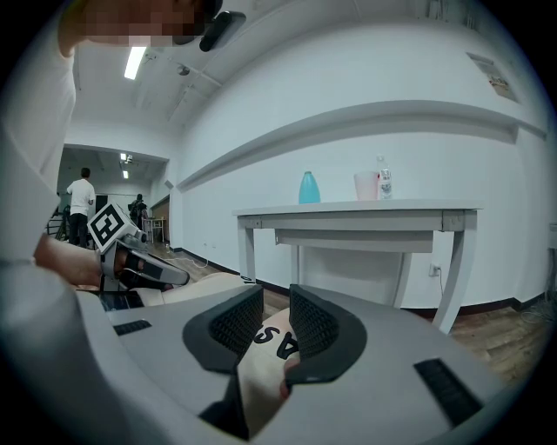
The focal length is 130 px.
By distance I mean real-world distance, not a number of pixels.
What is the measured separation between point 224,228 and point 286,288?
1.050 metres

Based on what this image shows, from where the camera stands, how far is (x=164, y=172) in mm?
3118

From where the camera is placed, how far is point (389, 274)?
0.659 m

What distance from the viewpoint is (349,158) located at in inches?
32.65

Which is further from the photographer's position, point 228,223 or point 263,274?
point 228,223

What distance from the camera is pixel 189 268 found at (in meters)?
1.707

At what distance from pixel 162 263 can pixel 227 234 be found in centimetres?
149.9

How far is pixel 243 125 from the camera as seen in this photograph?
1.240 meters

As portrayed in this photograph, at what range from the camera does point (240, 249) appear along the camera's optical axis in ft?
1.769

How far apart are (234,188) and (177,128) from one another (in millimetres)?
2971

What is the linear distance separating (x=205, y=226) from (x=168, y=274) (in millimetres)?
1992

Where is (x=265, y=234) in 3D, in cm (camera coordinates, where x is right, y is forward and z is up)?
(-10.4, 125.8, -11.2)

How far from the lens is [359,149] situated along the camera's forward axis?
78.3 centimetres

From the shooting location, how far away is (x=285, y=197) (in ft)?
3.742

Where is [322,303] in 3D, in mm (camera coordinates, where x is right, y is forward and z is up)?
(30, 75, -53)

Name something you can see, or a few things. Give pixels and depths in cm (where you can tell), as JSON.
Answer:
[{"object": "small clear bottle", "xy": [385, 182]}, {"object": "teal container", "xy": [309, 188], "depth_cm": 45.9}, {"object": "white table", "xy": [357, 212], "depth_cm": 30.4}, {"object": "pale pink cup", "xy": [366, 186], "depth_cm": 34.1}]

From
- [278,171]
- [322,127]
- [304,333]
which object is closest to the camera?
[304,333]

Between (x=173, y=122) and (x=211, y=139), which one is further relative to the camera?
(x=173, y=122)
